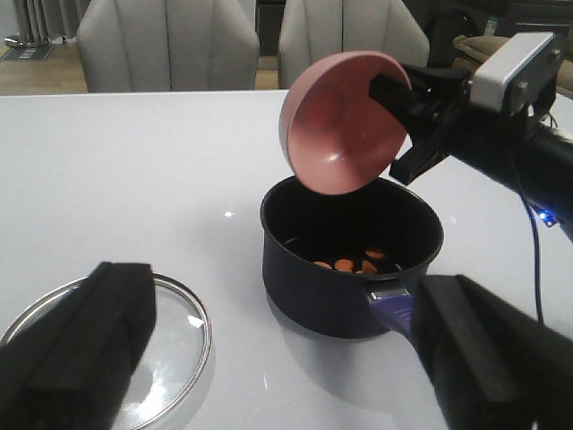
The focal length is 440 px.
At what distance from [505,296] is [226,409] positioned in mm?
306

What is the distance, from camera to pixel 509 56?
291 mm

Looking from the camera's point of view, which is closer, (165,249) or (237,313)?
(237,313)

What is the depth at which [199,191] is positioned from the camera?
23.77 inches

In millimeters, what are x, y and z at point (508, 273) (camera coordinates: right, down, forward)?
(248, 88, 495)

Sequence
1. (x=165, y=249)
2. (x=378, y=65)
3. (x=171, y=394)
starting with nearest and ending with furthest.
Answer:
(x=171, y=394), (x=378, y=65), (x=165, y=249)

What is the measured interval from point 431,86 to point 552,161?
0.373 ft

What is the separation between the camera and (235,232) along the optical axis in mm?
532

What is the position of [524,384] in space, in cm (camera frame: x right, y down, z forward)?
(4.0, 3.2, 7.5)

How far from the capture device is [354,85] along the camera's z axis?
41.5 centimetres

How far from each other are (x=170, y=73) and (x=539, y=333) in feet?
4.594

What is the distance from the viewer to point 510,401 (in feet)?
0.242

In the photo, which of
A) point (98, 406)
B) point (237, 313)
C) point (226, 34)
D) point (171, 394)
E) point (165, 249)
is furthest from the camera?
point (226, 34)

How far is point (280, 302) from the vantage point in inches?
16.37

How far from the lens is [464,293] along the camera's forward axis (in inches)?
3.77

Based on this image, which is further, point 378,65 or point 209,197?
point 209,197

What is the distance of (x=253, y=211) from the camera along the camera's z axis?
0.571 m

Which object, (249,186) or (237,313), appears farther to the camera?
(249,186)

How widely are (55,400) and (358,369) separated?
0.352 meters

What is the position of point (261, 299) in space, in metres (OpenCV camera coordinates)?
(-0.026, 0.105, 0.443)

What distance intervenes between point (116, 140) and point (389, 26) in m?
1.000

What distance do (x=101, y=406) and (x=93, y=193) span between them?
1.825 ft

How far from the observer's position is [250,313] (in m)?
0.426
